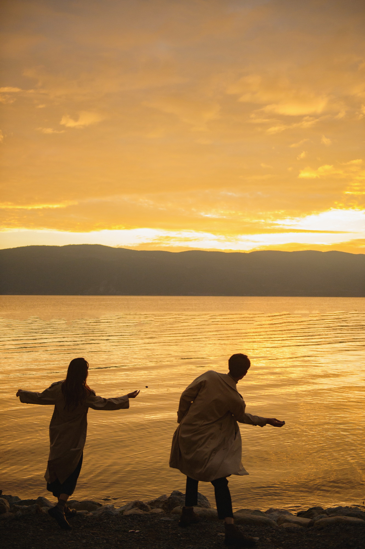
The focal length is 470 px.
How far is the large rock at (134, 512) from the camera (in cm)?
581.6
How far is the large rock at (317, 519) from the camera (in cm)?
567.4
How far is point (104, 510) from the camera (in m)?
5.855
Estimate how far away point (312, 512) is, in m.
6.102
